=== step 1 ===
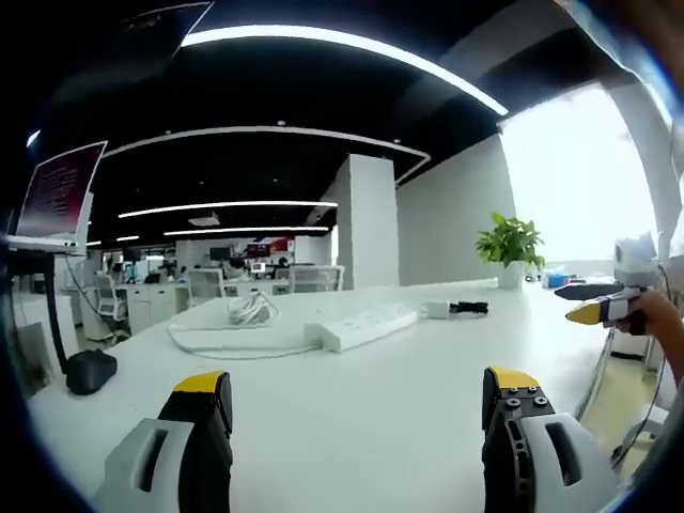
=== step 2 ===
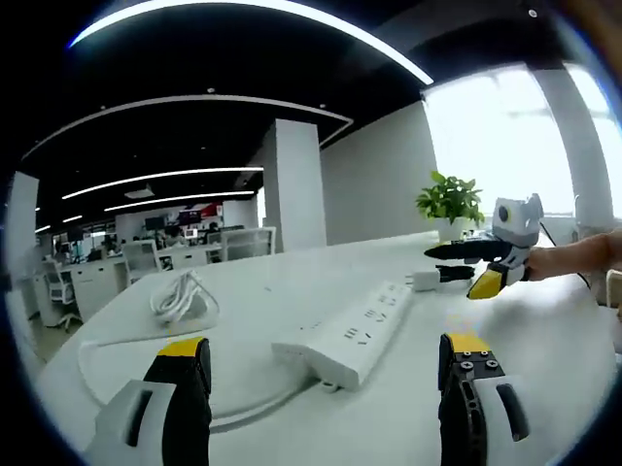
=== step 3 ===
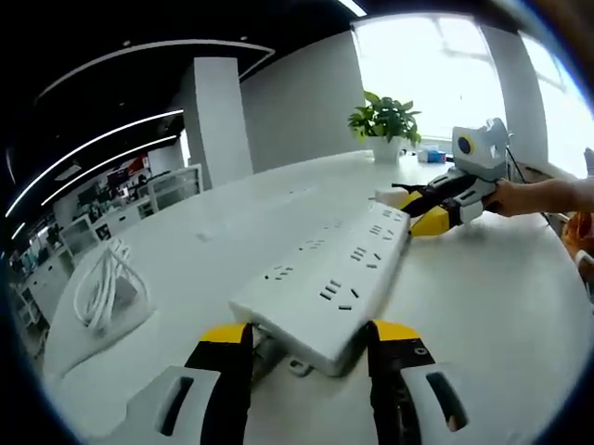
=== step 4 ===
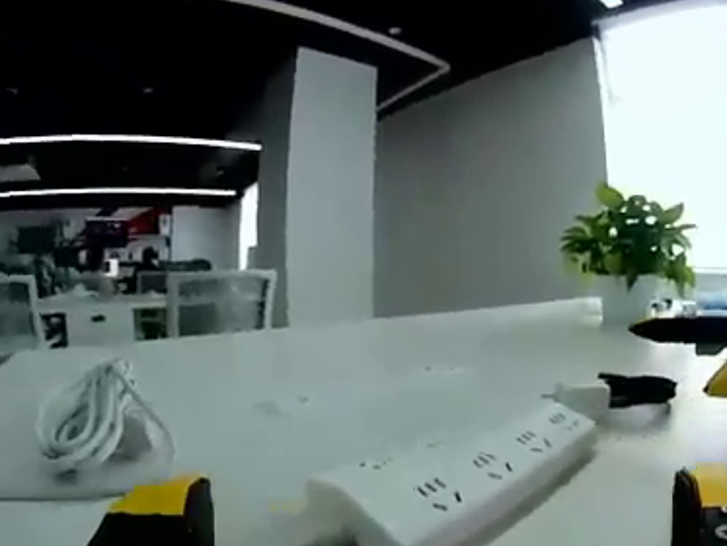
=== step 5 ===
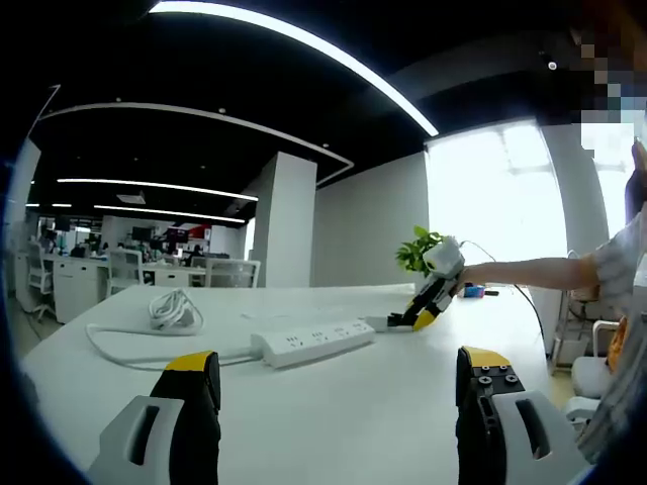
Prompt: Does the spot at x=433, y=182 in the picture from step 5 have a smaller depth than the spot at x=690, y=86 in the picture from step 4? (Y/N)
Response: N

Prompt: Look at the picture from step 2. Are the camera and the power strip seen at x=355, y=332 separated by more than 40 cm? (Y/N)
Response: N

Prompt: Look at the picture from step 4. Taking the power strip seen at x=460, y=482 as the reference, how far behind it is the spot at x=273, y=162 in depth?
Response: 282.5 cm

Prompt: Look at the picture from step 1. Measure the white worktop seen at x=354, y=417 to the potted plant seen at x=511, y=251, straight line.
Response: 102.1 cm

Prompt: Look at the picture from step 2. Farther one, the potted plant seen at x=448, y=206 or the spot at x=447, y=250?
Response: the potted plant seen at x=448, y=206

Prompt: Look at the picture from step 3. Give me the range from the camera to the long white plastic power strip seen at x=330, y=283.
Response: 12.1 cm

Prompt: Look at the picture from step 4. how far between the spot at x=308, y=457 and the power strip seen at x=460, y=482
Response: 14.6 cm

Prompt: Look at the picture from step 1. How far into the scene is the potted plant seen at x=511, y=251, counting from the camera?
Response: 84.1 cm

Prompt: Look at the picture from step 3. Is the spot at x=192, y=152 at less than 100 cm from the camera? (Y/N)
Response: N

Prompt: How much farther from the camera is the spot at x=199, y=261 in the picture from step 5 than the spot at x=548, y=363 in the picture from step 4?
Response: 250.3 cm

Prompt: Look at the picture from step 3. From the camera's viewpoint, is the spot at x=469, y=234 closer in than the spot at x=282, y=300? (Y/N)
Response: N

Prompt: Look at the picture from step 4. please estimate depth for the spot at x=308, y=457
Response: 30.5 cm

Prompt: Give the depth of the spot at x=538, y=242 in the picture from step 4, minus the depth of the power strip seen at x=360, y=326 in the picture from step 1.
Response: 220.0 cm

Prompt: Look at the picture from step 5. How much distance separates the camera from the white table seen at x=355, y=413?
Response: 15.8 cm

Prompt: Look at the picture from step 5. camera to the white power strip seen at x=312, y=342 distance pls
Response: 29.0 cm

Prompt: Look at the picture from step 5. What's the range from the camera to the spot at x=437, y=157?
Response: 236.7 cm

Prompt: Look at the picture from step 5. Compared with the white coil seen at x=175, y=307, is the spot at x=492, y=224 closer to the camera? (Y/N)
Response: N

